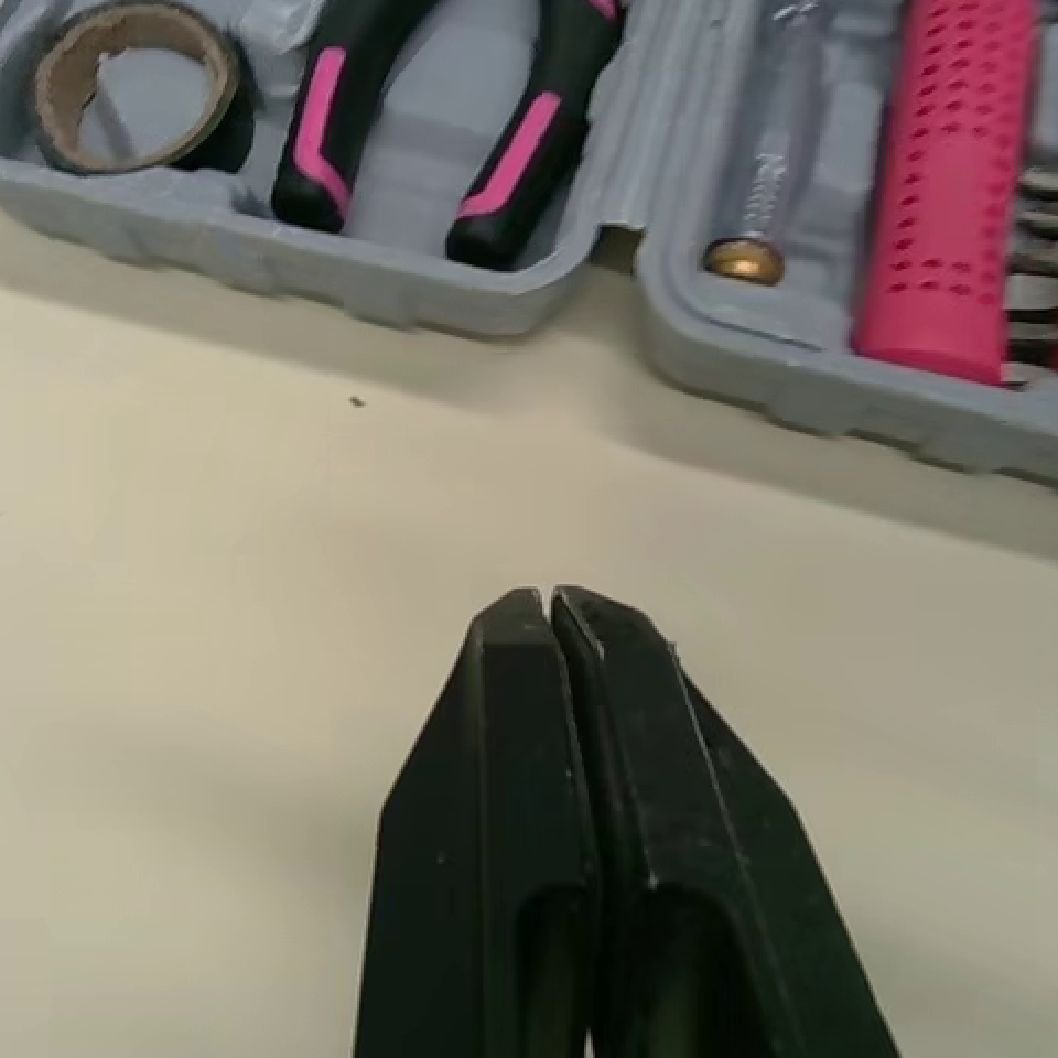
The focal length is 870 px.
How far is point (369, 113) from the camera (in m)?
0.16
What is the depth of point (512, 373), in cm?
15.2
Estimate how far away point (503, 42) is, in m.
0.17
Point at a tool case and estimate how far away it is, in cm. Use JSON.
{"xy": [675, 109], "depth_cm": 14.3}
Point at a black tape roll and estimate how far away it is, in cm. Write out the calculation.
Location: (230, 104)
Endpoints: (31, 88), (245, 84)
Apparent size = sqrt((245 - 31)^2 + (88 - 84)^2) = 214 px
Physical size ≈ 3.9 cm
Depth = focal length * physical size / apparent size = 870 * 3.9 / 214 = 15.9 cm
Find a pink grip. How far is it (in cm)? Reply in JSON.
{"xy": [935, 296], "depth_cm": 13.1}
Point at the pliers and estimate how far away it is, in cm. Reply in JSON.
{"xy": [362, 34], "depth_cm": 15.3}
